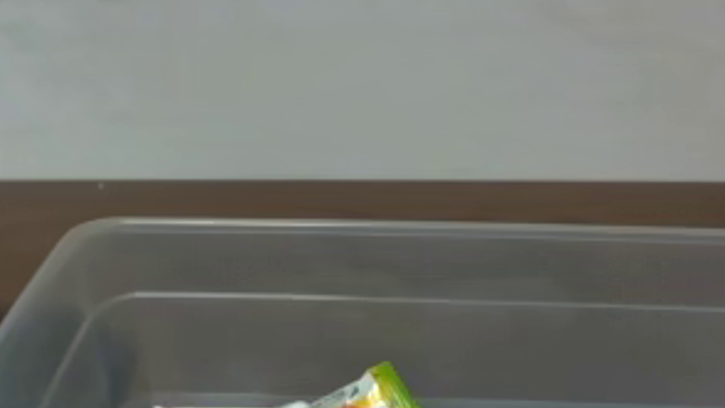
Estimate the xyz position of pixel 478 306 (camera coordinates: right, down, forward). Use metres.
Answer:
(0.047, 0.043, 0.333)

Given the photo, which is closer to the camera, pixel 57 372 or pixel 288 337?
pixel 57 372

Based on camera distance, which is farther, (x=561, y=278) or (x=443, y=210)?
(x=443, y=210)

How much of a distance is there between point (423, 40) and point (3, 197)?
13.12 inches

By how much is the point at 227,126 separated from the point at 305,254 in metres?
0.315

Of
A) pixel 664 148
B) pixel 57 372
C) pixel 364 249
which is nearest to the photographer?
pixel 57 372

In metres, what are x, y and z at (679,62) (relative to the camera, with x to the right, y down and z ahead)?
(0.226, -0.100, 0.611)

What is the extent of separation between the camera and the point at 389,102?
0.613 metres

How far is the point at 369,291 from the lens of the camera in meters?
0.329

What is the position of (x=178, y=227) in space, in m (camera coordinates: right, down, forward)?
(-0.074, 0.009, 0.316)

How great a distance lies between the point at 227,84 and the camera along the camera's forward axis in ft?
1.971

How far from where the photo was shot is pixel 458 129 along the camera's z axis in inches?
24.56

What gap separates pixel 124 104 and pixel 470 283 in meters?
0.371

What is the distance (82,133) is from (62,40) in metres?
0.072

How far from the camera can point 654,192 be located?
62.7cm

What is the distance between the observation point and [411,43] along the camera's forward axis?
59.5 centimetres

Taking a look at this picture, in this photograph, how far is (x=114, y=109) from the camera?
0.604 metres

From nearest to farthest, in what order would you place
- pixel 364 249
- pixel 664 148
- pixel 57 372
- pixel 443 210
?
1. pixel 57 372
2. pixel 364 249
3. pixel 443 210
4. pixel 664 148

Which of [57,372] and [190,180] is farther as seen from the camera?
[190,180]

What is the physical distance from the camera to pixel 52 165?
0.620 meters

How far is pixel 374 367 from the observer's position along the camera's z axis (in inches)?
12.76

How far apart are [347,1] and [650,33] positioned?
215mm

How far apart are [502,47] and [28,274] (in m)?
0.365
